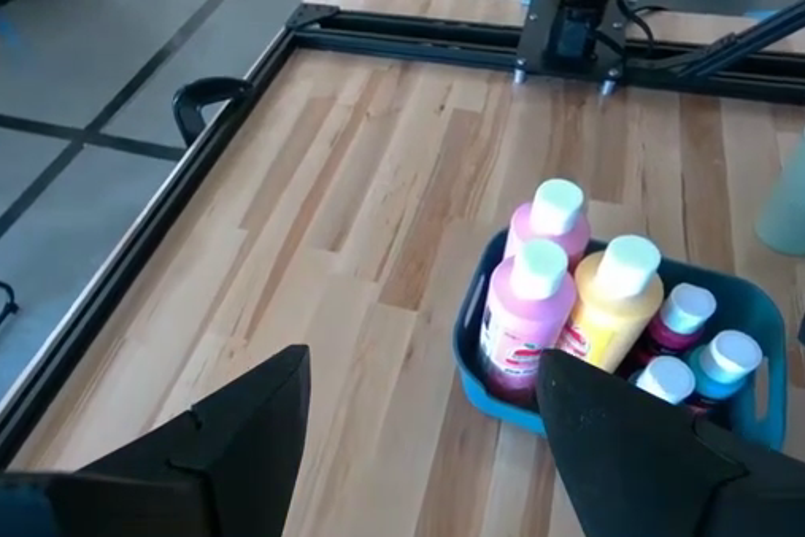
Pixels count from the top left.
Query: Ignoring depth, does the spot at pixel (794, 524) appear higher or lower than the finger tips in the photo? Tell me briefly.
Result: The spot at pixel (794, 524) is lower in the photo.
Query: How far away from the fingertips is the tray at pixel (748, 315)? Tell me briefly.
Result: My estimate: 35.5 cm.
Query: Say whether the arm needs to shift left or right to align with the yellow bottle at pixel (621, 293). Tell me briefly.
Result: My answer: right.
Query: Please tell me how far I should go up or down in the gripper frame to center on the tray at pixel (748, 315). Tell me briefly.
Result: Move the gripper 8.4 cm down.
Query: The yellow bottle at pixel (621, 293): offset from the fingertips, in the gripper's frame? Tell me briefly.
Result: Move 11.8 cm right, 3.9 cm down and 16.0 cm forward.
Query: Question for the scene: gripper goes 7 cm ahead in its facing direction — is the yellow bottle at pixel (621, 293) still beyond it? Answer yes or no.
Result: yes
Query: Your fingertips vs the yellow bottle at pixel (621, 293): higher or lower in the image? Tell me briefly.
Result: The fingertips are lower in the image.
